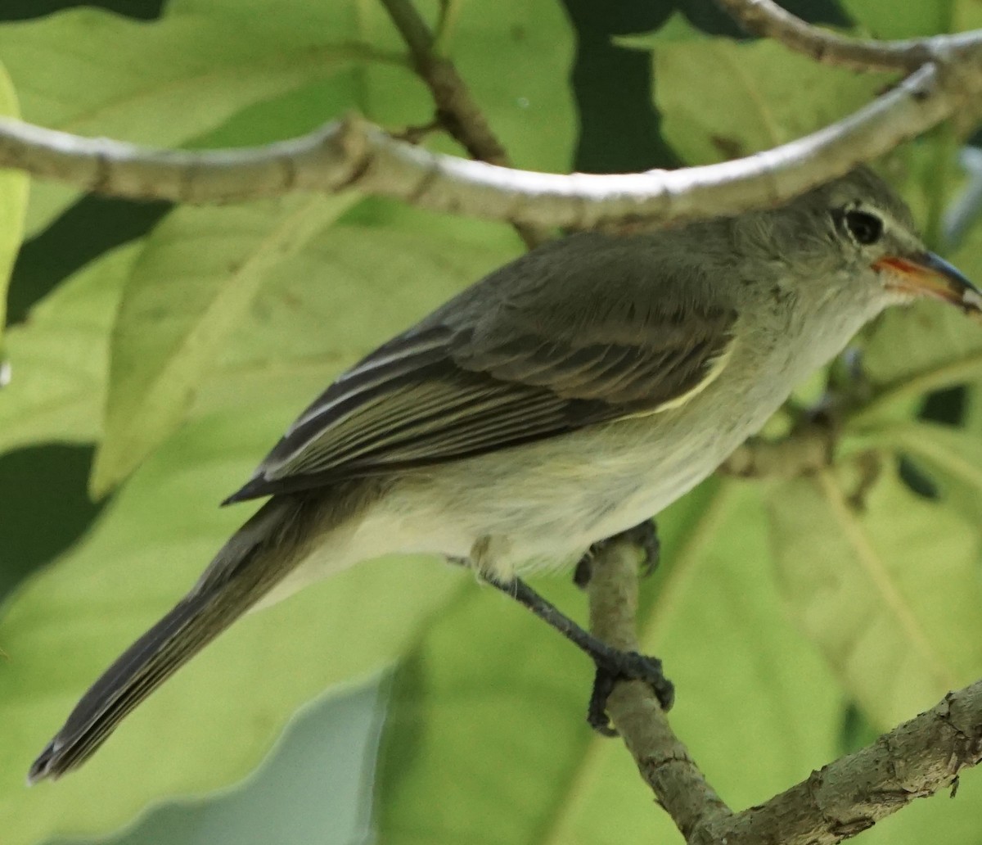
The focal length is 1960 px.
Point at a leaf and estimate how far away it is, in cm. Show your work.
Position in the image: (191, 314)
Endpoints: (92, 485), (291, 196)
Apparent size = √((291 - 92)² + (485 - 196)²) = 351 px
Real size ≈ 4.0 cm
Depth = focal length · real size / apparent size = 1960 · 4.0 / 351 = 22.3 cm
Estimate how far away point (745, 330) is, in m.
0.248
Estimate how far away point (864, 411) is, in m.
0.252
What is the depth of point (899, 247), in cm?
25.2
